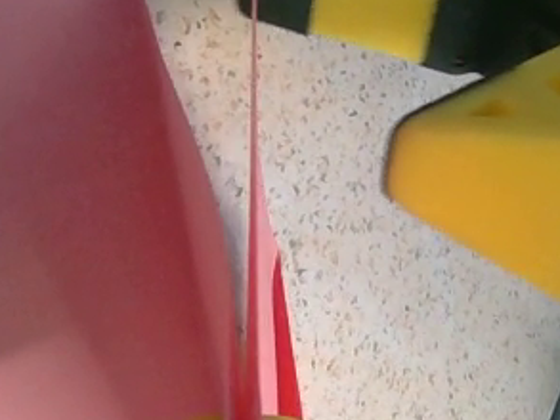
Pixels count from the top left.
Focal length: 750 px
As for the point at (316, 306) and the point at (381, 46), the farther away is the point at (316, 306).
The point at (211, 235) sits 177 mm from the camera.
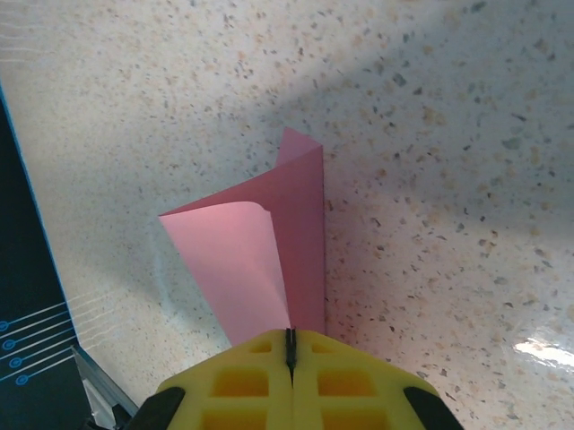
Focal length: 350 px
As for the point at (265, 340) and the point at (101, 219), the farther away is the point at (101, 219).
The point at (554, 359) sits 107 mm from the camera.
